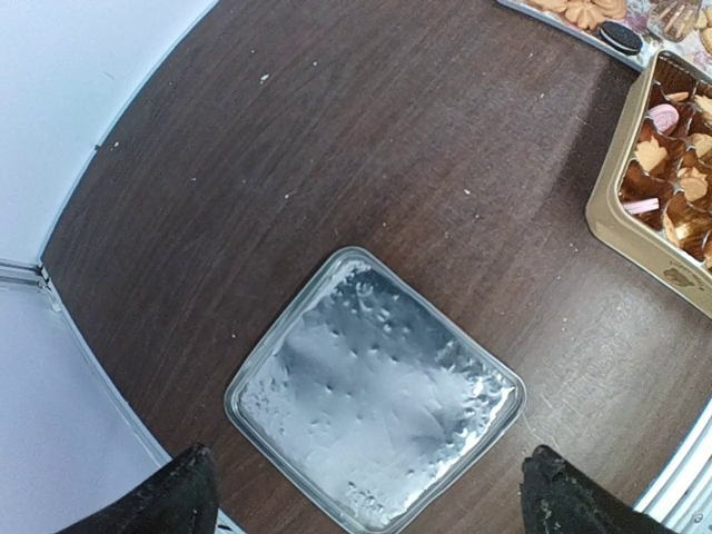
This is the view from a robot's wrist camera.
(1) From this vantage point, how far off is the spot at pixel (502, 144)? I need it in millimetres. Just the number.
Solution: 285
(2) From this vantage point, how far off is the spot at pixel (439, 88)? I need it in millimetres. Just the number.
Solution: 301
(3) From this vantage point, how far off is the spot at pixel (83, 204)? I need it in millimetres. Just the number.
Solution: 380
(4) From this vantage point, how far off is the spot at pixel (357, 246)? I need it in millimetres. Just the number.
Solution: 299
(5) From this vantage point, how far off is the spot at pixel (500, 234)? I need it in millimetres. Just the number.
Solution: 277
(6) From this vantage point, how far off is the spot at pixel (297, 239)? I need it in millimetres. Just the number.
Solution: 310
